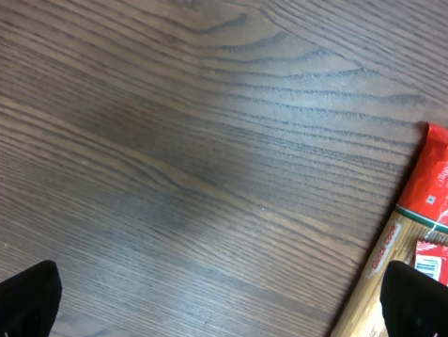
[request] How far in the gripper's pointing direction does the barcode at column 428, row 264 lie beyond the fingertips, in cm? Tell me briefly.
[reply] The barcode at column 428, row 264 is 9.2 cm ahead.
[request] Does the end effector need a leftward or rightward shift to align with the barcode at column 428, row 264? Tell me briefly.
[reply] That's right.
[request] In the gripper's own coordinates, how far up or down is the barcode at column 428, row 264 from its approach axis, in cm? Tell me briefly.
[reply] Move 8.0 cm down.
